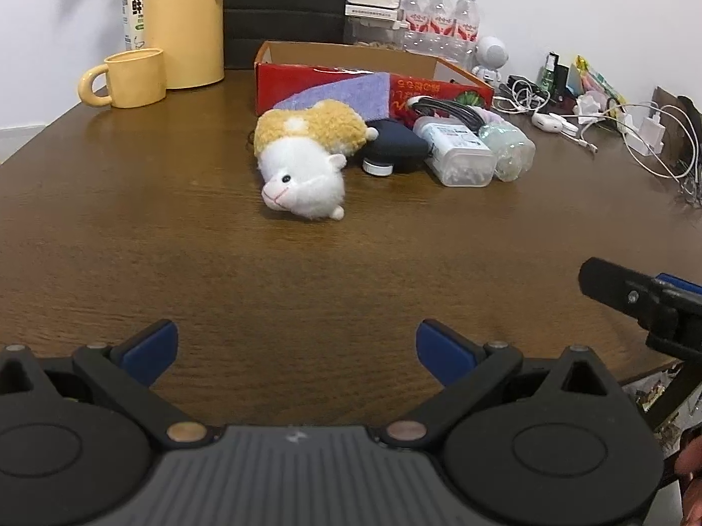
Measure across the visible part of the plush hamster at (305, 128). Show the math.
Actual size ≈ 10.3 cm
Edges: (255, 129), (370, 127)
Size in pixels = √((370 - 255)² + (129 - 127)²) = 115 px
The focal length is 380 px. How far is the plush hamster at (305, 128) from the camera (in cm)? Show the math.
Depth = focal length × actual size / size in pixels = 380 × 10.3 / 115 = 34.0 cm
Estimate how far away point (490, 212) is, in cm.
31.8
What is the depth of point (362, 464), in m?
0.05
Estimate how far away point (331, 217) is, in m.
0.29
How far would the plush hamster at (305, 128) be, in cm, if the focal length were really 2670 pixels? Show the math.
Depth = focal length × actual size / size in pixels = 2670 × 10.3 / 115 = 239.1 cm
